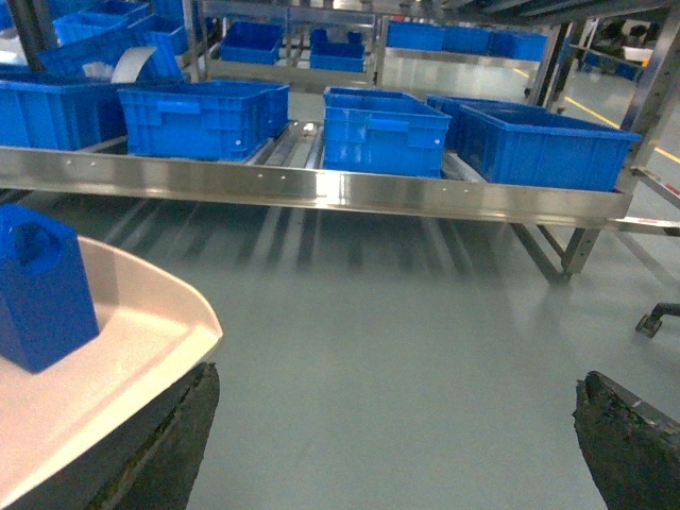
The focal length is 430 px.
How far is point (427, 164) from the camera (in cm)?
115.8
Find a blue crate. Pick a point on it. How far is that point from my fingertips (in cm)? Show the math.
Where the fingertips would meet: at (386, 360), depth ≈ 10.1 cm
Blue crate: at (525, 148), depth ≈ 110.6 cm
Forward = object depth − fingertip depth = 110.6 − 10.1 = 100.5 cm
Right of the fingertips ≈ 45.4 cm
Down from the fingertips ≈ -33.0 cm
Straight-line distance = √(forward² + right² + down²) = √(100.5² + 45.4² + (-33.0)²) = 115.1 cm
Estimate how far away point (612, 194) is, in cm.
114.4
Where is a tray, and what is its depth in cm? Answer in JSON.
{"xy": [159, 326], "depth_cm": 28.8}
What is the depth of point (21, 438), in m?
0.211
